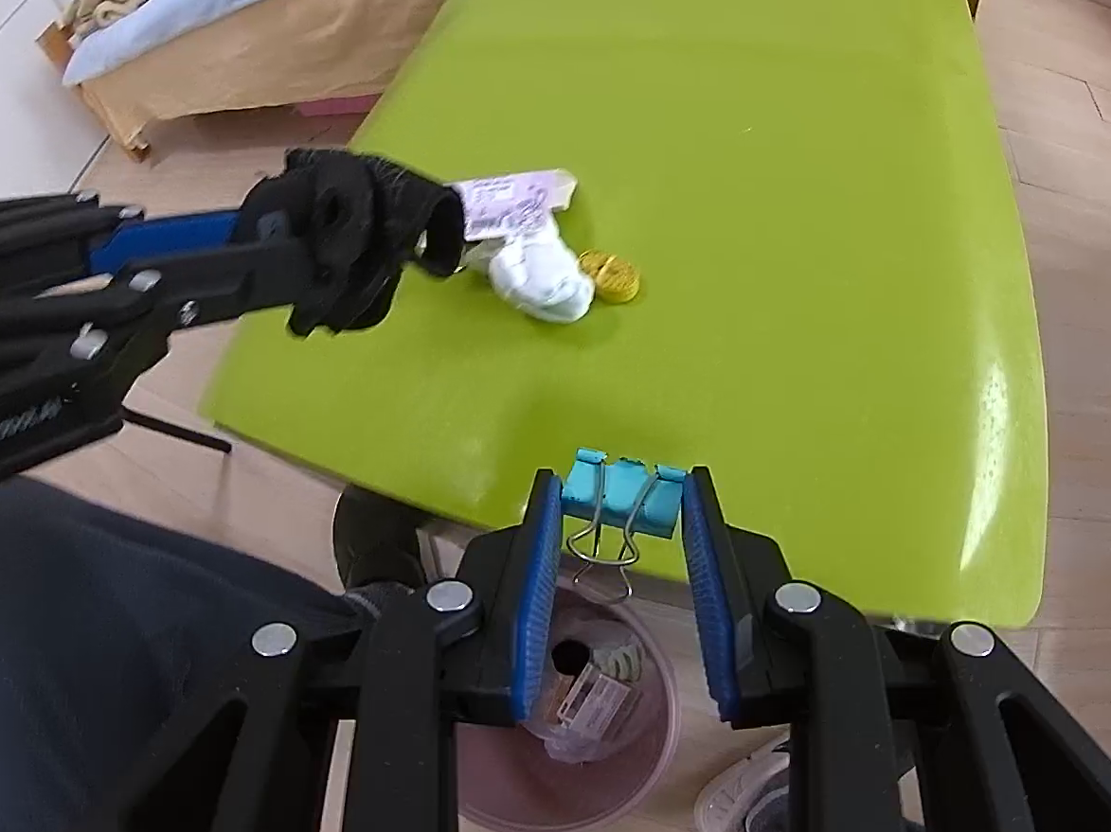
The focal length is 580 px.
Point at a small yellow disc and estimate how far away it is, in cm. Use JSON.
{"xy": [611, 278], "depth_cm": 27.1}
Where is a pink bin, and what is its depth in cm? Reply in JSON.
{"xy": [581, 716], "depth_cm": 47.2}
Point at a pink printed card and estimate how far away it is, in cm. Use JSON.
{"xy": [514, 201], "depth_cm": 27.1}
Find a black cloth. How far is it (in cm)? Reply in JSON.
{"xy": [353, 224], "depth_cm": 13.1}
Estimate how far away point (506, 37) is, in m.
0.413
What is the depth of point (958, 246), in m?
0.270
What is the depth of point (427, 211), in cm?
13.6
